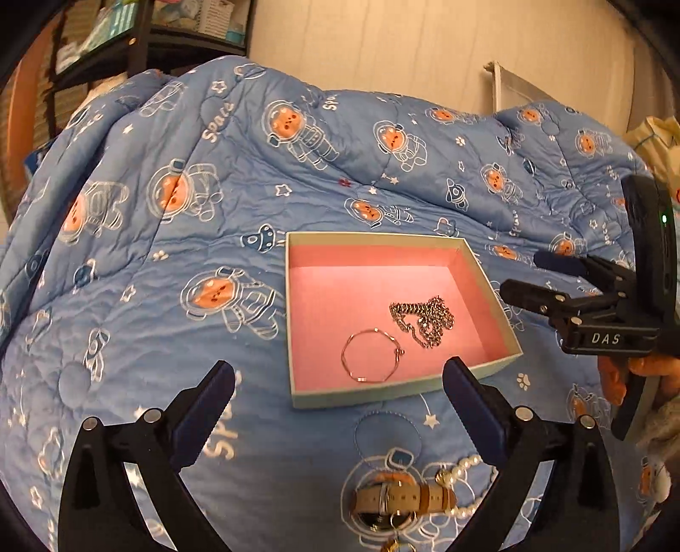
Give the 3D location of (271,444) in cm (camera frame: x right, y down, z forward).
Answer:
(-4.8, 11.2, 15.5)

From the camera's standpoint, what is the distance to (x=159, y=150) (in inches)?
9.30

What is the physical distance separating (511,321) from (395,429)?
20.7 cm

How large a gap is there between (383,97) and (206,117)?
367 millimetres

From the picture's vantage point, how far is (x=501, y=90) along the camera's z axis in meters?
0.739

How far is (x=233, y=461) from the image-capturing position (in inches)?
5.44

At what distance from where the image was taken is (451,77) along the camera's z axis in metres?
0.861

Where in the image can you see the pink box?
(293,323)

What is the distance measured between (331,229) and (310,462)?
0.958 feet

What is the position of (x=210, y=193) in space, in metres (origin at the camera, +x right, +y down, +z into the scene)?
(-0.172, -0.124, 0.303)

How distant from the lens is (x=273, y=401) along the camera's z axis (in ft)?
0.592

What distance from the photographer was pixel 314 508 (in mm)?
124

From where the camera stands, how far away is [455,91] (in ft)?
2.975

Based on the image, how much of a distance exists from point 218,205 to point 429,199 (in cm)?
35.8

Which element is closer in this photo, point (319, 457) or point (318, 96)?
point (319, 457)

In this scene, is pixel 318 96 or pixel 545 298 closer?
pixel 545 298

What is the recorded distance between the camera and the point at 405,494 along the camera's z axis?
0.102 meters

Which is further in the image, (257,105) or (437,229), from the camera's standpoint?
(437,229)
